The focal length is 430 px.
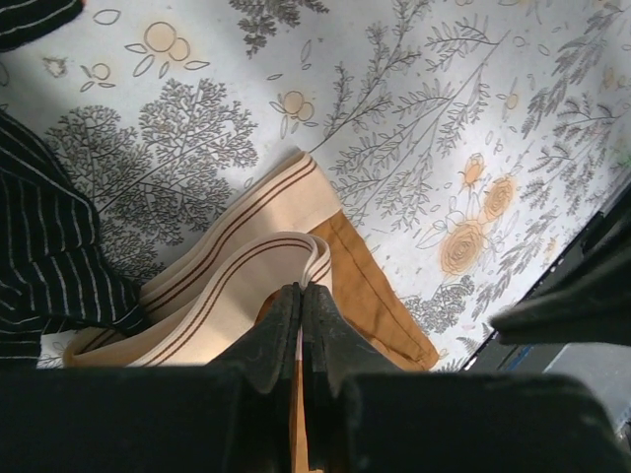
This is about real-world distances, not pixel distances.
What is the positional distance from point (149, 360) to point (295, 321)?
81 mm

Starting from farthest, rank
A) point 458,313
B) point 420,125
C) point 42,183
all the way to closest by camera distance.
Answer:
point 458,313 > point 420,125 > point 42,183

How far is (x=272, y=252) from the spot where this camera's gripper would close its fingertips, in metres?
0.028

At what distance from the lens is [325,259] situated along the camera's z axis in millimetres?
159

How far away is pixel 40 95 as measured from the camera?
143 mm

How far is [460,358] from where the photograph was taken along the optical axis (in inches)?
13.63

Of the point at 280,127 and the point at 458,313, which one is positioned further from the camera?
the point at 458,313

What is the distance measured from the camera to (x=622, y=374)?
573mm

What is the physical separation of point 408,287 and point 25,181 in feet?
0.715

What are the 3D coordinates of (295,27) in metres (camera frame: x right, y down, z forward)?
(-0.008, -0.087, 0.177)

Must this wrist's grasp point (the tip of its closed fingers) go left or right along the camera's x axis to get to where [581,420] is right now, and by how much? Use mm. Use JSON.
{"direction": "right", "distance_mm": 22}

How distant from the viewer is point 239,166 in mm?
188

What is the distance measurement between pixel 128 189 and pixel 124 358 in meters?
0.066

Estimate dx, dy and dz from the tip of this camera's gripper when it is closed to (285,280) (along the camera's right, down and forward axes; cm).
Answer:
(-0.9, -0.3, 1.8)

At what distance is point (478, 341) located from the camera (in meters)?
0.351

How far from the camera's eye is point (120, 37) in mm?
148

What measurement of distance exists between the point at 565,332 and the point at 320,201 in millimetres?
117

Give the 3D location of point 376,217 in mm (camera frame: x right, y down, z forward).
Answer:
(34, -11, 241)

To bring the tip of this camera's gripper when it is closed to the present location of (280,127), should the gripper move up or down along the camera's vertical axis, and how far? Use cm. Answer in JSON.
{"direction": "up", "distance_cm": 6.9}

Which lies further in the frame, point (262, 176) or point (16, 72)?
point (262, 176)

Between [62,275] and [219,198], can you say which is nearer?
[62,275]

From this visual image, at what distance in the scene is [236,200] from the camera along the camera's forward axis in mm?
193

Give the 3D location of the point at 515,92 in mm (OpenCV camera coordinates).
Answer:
(121, -88, 257)

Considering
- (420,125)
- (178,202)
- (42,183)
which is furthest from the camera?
(420,125)

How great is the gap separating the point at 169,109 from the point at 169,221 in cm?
4.6

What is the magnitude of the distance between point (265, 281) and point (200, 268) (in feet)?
0.117

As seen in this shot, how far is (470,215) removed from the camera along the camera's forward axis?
28.1 cm
